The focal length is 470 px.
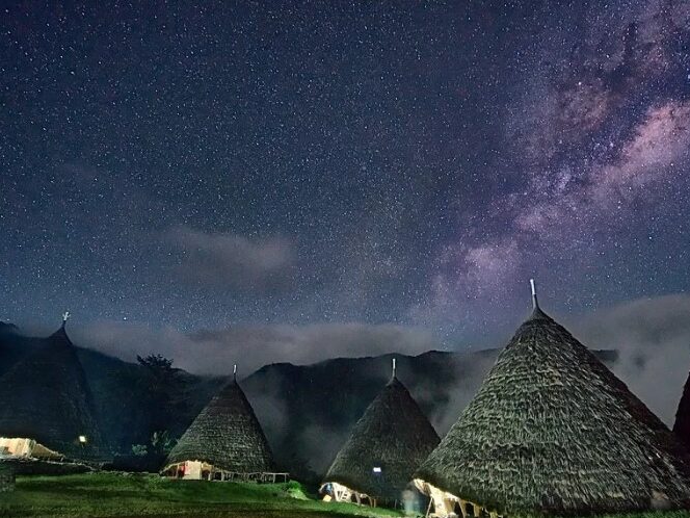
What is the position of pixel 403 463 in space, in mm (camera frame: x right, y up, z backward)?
(2948, -10131, -23070)

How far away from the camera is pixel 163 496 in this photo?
56.3 ft

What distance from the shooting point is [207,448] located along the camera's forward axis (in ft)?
83.8

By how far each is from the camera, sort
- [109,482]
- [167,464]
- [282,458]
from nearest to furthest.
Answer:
[109,482]
[167,464]
[282,458]

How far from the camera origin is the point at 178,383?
48649mm

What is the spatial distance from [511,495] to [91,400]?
26.3 metres

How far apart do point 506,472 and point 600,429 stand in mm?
2716

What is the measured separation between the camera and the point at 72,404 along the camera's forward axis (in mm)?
26683

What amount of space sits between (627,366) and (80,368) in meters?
55.7

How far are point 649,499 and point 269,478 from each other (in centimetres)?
2132

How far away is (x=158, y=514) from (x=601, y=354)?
68.7 meters

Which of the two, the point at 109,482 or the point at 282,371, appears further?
the point at 282,371

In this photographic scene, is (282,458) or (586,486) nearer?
(586,486)

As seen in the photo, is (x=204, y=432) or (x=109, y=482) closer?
(x=109, y=482)

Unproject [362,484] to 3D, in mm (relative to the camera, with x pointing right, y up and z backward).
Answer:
(867, -10752, -22363)

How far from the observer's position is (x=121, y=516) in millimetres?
11979

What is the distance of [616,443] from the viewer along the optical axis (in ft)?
37.7

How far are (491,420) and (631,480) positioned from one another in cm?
373

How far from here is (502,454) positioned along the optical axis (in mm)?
12296

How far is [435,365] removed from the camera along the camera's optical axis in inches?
2992

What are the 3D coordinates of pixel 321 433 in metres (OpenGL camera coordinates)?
(-3.08, -24.27, -65.56)

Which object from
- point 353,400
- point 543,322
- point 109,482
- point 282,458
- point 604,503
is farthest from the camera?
point 353,400

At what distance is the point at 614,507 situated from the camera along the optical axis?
10.3 meters
